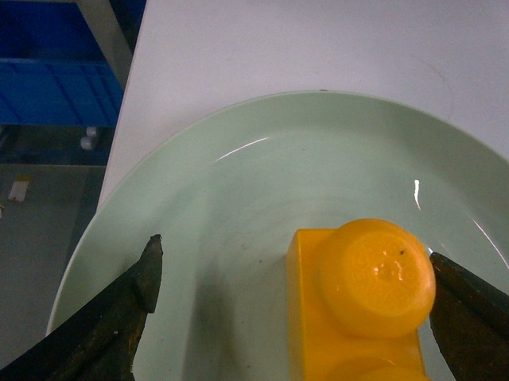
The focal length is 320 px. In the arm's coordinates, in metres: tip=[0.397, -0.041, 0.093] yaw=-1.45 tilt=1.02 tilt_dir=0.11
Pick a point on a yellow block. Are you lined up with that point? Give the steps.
Yellow block: at (361, 277)
Going straight down, the gripper lands at: (289, 269)
Gap right in the image ≈ 0.012 m
Gap up in the image ≈ -0.011 m
Image right, in the arm's axes = (cos(yaw), sin(yaw)) = (cos(-1.45), sin(-1.45)) = (0.121, -0.993)
Image up, in the arm's axes = (-sin(yaw), cos(yaw)) = (0.993, 0.121)
Move = gap right * image right + gap up * image up = 0.012 * (0.121, -0.993) + (-0.011) * (0.993, 0.121) = (-0.009, -0.013) m
Target = tip + move = (0.397, -0.041) + (-0.009, -0.013) = (0.388, -0.054) m
Length of the move = sqrt((-0.009)^2 + (-0.013)^2) = 0.016 m
Lined up (within 0.02 m)? 0.016 < 0.02, so yes
